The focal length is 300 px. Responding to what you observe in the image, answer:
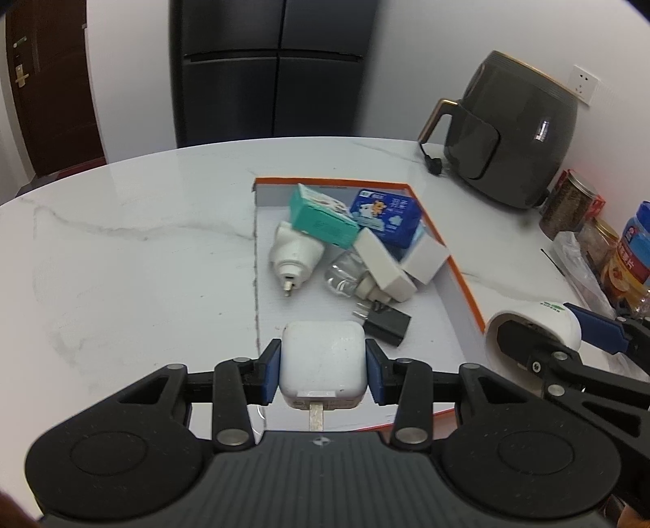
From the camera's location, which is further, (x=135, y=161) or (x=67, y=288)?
(x=135, y=161)

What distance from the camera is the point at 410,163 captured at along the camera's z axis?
0.584 meters

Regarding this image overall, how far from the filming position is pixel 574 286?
1.357 ft

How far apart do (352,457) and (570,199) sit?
65.0cm

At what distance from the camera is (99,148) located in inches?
62.26

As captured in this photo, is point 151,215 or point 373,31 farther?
point 373,31

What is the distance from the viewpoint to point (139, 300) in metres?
0.296

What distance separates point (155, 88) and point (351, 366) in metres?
1.291

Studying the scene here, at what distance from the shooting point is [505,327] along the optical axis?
134 mm

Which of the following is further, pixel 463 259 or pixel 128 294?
pixel 463 259

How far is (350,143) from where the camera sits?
60.3cm

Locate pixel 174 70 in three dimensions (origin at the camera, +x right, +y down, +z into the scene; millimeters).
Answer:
(-599, -832, 888)

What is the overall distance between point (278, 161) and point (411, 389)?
0.503m

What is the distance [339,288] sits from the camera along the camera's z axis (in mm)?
332

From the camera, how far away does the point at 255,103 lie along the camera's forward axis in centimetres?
113.1

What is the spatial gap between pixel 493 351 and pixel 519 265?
1.239 ft

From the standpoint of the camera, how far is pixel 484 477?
1.70 inches

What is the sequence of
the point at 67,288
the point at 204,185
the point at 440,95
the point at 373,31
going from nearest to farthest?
the point at 67,288 → the point at 204,185 → the point at 440,95 → the point at 373,31

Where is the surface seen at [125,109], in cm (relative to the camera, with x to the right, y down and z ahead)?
(-80.7, -68.9, 89.5)

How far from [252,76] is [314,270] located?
1.106 m

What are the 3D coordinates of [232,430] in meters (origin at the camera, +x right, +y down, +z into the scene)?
(-0.022, 0.036, 0.063)

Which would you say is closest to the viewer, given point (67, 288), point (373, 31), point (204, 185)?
point (67, 288)

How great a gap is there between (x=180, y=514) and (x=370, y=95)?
1.539 m
